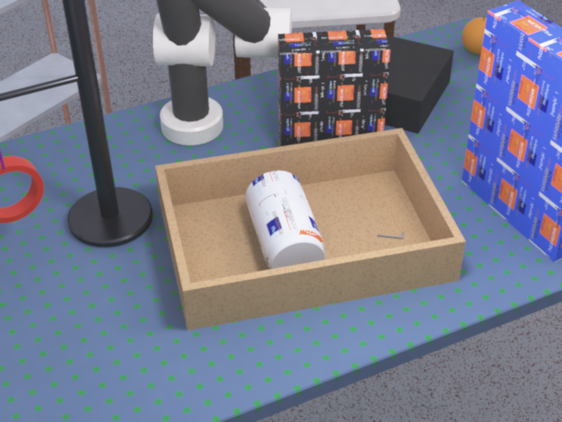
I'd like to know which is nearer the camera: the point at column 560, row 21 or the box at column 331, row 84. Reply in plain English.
That's the box at column 331, row 84.

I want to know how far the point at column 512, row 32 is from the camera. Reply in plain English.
1.24m from the camera.

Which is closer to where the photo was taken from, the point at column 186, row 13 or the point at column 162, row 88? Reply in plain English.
Closer: the point at column 186, row 13

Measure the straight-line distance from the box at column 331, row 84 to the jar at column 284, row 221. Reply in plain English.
Straight line: 0.25m.

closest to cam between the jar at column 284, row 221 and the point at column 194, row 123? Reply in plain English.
The jar at column 284, row 221 is closest.

